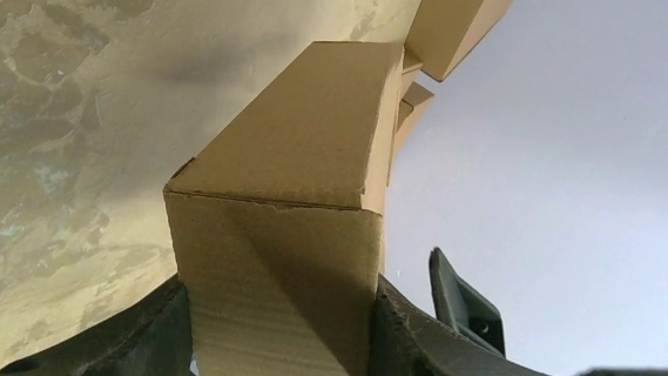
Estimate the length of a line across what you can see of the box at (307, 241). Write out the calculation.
Physical span ~ 5.4 cm
Edges: (170, 228), (381, 249)
Span in the image = sqrt((381 - 170)**2 + (249 - 228)**2) = 212 px
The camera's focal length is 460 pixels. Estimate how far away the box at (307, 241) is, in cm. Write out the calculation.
Distance from the camera = focal length * physical span / span in the image = 460 * 5.4 / 212 = 11.7 cm
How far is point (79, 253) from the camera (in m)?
0.270
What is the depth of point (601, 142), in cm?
64.9
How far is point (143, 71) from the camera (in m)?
0.216
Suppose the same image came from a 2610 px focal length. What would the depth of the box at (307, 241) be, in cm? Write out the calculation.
Distance from the camera = focal length * physical span / span in the image = 2610 * 5.4 / 212 = 66.5 cm
